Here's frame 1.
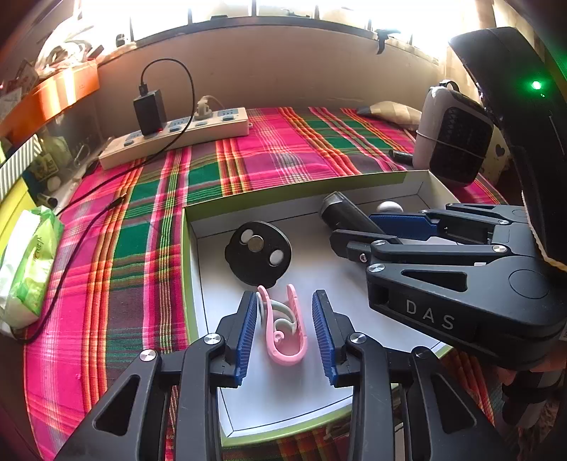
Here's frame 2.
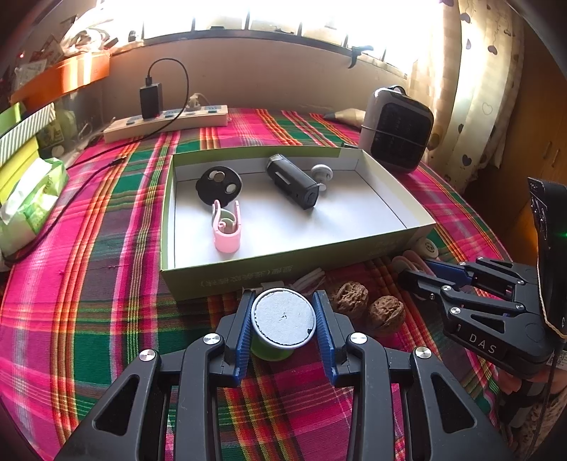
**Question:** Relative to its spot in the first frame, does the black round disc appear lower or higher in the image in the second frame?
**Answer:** Higher.

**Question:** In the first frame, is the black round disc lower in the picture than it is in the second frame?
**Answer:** Yes.

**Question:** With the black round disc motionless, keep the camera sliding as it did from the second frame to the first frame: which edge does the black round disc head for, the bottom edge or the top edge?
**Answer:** The bottom edge.

